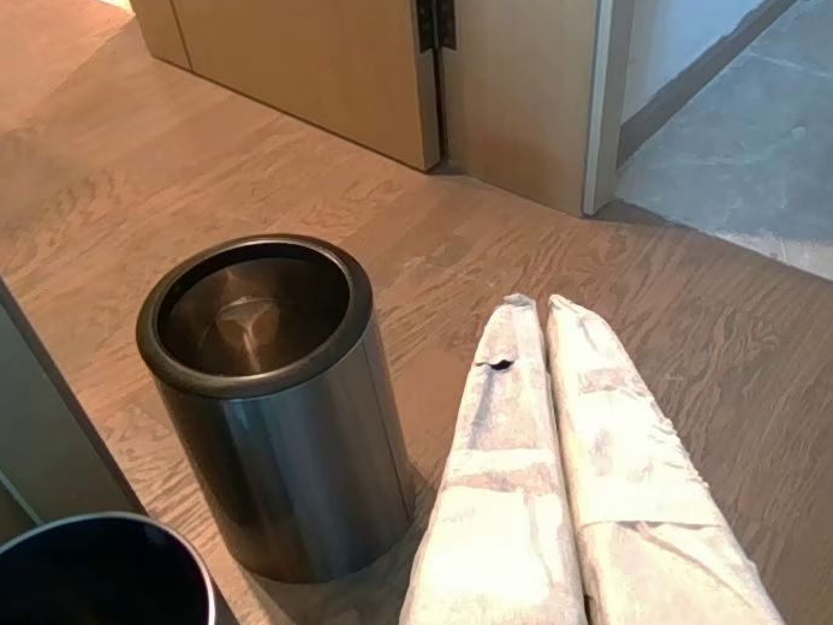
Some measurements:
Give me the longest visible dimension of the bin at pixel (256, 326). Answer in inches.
roughly 14.3 inches

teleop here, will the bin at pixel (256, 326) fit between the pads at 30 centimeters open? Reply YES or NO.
YES

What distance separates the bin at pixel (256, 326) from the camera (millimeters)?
roughly 757 millimeters

